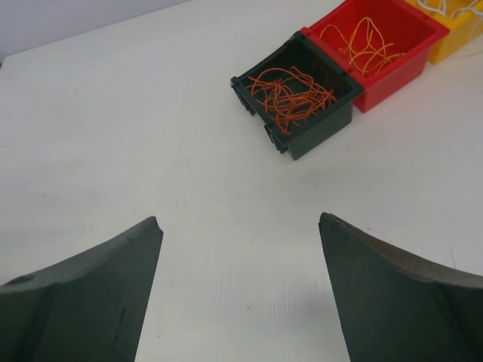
The black bin at (317, 132) is roughly 11.8 centimeters across.
The distance from the red bin at (385, 79) to the black bin at (317, 132) is 10.5 centimeters.
The depth of the black bin at (317, 132) is 39.3 centimeters.
